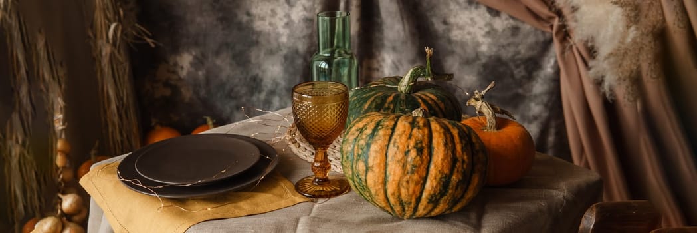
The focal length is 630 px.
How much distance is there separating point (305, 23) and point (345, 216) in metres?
1.32

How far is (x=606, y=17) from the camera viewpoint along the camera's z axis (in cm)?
163

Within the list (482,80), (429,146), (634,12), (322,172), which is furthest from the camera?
(482,80)

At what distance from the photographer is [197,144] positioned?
1164mm

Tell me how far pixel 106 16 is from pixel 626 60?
62.2 inches

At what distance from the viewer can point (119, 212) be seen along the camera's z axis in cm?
103

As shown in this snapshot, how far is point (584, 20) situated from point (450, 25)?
0.42 metres

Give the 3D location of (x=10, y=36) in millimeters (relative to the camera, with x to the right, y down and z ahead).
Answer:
(-896, -210, 1668)

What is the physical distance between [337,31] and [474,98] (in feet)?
1.43

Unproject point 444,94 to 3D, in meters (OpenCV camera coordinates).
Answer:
(0.18, -0.04, 1.16)

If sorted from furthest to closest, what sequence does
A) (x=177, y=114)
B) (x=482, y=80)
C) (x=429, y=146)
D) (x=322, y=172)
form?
1. (x=177, y=114)
2. (x=482, y=80)
3. (x=322, y=172)
4. (x=429, y=146)

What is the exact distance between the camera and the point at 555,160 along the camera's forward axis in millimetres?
1215

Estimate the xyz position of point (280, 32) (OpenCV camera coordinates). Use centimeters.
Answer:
(-24, -30, 224)

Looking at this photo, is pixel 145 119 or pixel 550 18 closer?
pixel 550 18

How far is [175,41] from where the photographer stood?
7.57ft

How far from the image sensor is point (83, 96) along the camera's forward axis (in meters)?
2.07

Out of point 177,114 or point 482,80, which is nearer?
point 482,80

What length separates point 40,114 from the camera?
1.83 metres

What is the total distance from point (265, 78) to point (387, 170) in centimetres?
149

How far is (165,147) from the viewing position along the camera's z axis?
1.15 meters

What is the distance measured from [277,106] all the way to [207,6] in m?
0.44

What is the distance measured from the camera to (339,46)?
1391mm
